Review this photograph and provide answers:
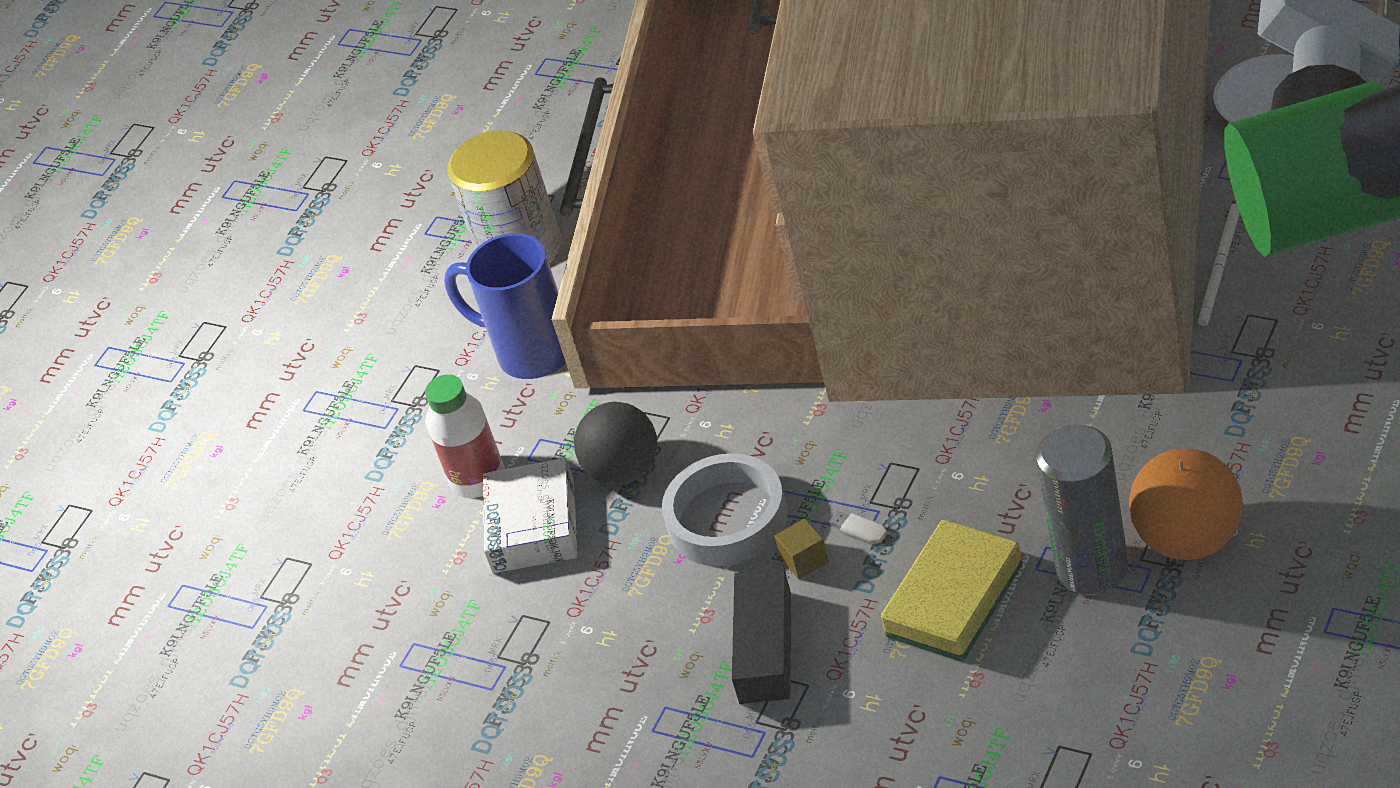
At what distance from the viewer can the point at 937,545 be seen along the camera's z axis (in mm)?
2119

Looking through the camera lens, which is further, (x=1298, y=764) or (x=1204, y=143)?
(x=1204, y=143)

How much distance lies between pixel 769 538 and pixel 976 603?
0.610ft

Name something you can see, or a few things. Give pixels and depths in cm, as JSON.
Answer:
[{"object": "mug", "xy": [512, 303], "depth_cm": 230.2}, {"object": "USB stick", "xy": [859, 527], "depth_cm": 217.1}]

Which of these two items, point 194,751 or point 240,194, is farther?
point 240,194

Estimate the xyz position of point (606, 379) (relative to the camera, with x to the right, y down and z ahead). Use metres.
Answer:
(-0.076, -0.012, 2.321)

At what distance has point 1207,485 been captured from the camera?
204.8 cm

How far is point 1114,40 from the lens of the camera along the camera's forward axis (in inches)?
81.44

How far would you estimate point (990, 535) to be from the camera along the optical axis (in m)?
2.12

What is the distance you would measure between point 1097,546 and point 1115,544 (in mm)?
17

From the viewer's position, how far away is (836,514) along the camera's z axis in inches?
86.08

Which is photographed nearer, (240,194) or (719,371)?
(719,371)

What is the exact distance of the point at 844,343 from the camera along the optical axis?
2.23 metres

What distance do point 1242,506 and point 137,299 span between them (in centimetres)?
101.4

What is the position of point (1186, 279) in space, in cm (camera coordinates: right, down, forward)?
(37.5, -8.8, 221.2)

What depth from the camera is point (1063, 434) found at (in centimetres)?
202.3

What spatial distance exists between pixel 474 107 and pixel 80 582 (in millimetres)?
598

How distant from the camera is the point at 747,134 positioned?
2.50 m
